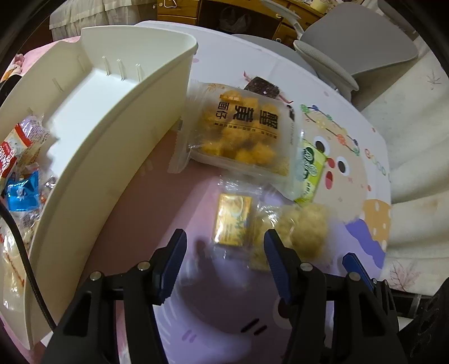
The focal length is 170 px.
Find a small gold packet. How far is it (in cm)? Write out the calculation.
Pixel: (231, 223)
Endpoints: (228, 245), (236, 195)
Apparent span = sqrt((236 - 228)^2 + (245 - 195)^2) = 51 px
True span ≈ 4.1 cm
Distance = focal length * true span / apparent span = 170 * 4.1 / 51 = 13.7 cm
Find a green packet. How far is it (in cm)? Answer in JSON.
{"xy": [314, 160], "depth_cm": 17.1}
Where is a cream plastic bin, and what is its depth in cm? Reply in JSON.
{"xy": [109, 92], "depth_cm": 16.2}
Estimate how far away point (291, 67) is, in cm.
24.3
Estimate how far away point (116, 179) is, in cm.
11.4
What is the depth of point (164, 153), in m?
0.159
